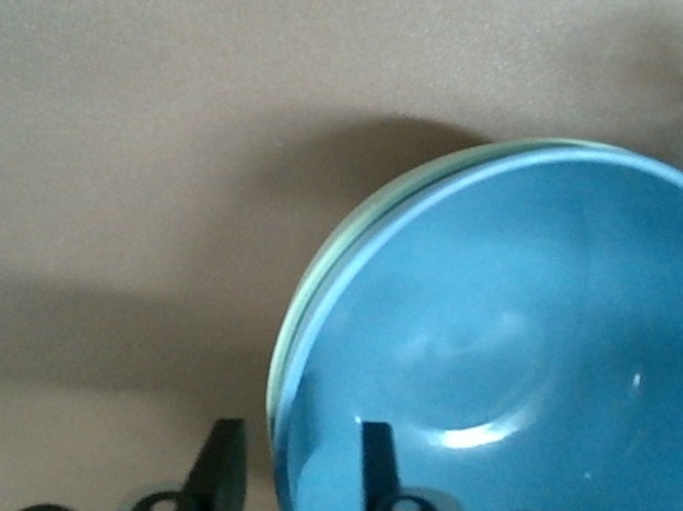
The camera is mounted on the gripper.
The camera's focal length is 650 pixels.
<question>Before grasping the green bowl at (286, 343), what lateral and vertical alignment move is needed?
Options: left 3 mm, down 39 mm | left 3 mm, up 39 mm</question>
<answer>left 3 mm, up 39 mm</answer>
